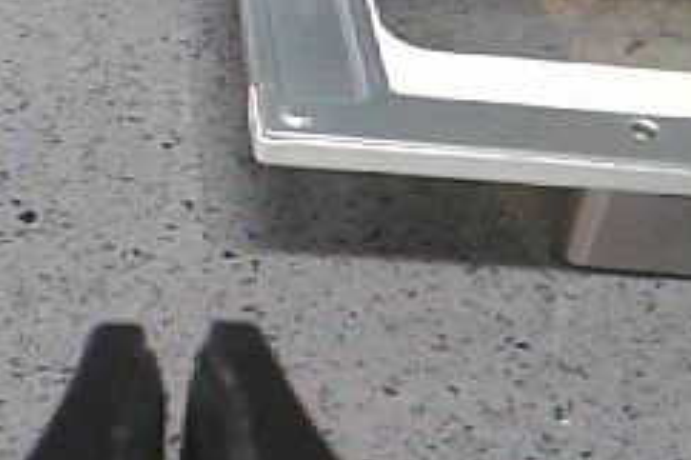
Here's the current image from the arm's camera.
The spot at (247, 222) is 0 centimetres above the counter.
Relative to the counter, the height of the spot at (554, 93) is 4 centimetres.
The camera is 20 centimetres above the counter.
